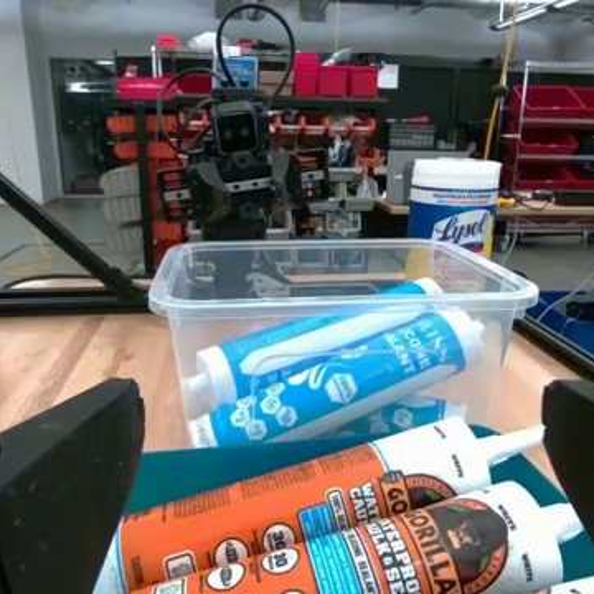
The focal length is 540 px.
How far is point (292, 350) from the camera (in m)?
0.36
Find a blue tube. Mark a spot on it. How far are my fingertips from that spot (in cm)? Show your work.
Where the fingertips would meet: at (345, 392), depth: about 10.9 cm
Blue tube: at (418, 353), depth: about 36.2 cm
Forward = object depth - fingertip depth = 36.2 - 10.9 = 25.3 cm
Right of the fingertips: about 7.4 cm
Down from the fingertips: about 1.7 cm
Total distance = sqrt(forward^2 + right^2 + down^2) = sqrt(25.3^2 + 7.4^2 + 1.7^2) = 26.4 cm
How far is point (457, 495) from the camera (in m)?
0.26
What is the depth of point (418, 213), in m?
0.66
